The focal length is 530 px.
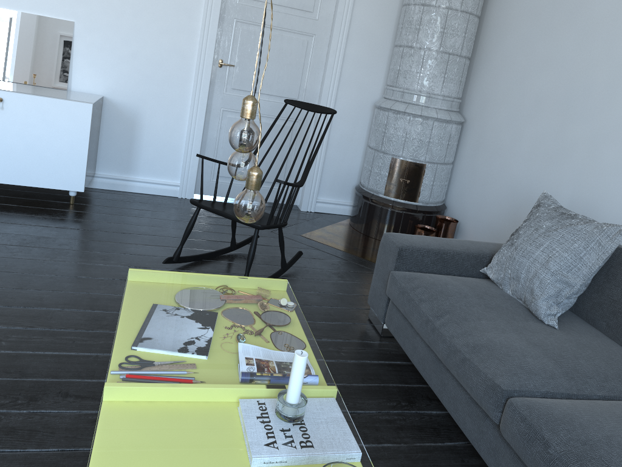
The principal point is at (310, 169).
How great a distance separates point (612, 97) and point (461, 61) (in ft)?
4.38

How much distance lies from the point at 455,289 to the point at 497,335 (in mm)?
383

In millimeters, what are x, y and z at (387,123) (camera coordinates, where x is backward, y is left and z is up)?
(-4149, -596, 361)

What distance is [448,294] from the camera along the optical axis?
2320mm

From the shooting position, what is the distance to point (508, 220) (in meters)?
3.61

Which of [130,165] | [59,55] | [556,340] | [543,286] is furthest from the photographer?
[130,165]

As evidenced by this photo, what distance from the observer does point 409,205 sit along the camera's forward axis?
163 inches

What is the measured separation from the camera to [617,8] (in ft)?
9.62

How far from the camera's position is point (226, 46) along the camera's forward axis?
4.28 m

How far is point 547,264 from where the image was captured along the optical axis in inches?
88.9

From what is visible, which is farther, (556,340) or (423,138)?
(423,138)

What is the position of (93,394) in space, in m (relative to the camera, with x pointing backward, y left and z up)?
(-1.86, 0.75, -0.78)

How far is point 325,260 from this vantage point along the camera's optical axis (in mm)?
3565

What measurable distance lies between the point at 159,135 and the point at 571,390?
11.1 ft

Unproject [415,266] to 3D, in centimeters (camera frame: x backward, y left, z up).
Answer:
(-259, -51, -47)

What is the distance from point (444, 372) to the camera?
6.67ft

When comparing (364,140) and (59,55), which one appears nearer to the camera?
(59,55)

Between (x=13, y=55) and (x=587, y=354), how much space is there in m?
3.97

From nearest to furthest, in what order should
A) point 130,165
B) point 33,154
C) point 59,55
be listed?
point 33,154, point 59,55, point 130,165

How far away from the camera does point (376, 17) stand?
446cm

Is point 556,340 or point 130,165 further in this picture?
point 130,165

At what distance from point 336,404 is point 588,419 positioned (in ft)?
32.9

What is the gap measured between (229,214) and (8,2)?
2.43 meters
